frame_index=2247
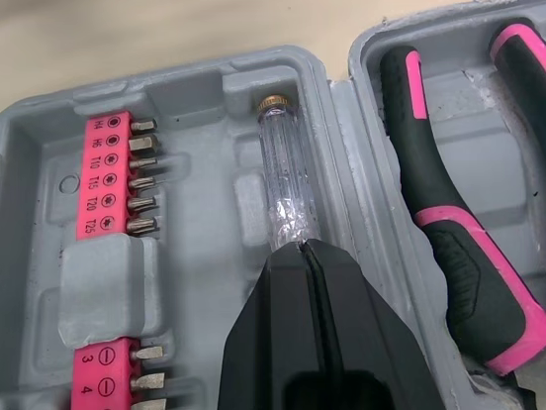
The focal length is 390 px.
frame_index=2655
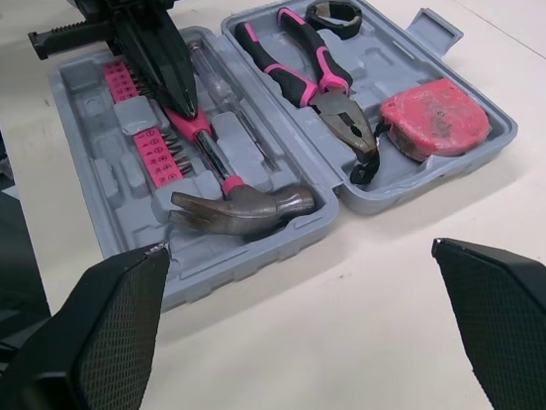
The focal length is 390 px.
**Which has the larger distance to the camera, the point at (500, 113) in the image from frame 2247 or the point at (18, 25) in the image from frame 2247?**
The point at (18, 25) in the image from frame 2247

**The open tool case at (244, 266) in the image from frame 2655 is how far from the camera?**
About 8 inches

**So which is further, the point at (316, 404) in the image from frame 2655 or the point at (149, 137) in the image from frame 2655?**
The point at (149, 137) in the image from frame 2655

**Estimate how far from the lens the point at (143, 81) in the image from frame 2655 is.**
About 11 inches

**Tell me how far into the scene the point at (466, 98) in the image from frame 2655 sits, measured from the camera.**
About 10 inches

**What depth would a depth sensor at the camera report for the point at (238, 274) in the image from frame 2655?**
About 8 inches

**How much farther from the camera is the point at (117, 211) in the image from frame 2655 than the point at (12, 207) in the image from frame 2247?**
3 inches

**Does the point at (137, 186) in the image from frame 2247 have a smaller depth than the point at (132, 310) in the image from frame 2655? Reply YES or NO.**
NO

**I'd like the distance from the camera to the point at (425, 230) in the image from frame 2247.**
About 4 inches

